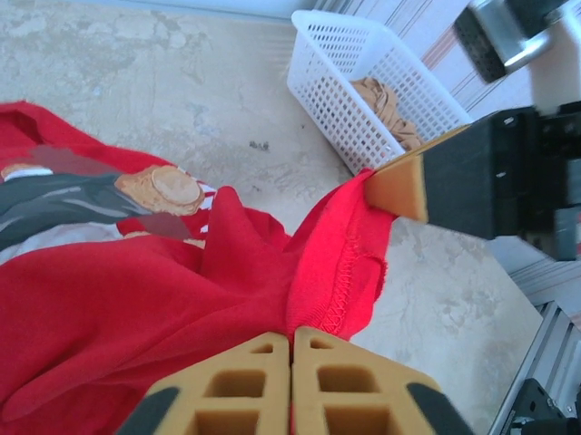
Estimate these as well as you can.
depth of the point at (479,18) roughly 17.4 cm
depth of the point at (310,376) roughly 6.7 cm
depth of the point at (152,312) roughly 17.9 cm
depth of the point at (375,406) roughly 5.8 cm
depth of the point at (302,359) roughly 7.3 cm
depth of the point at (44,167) roughly 28.1 cm
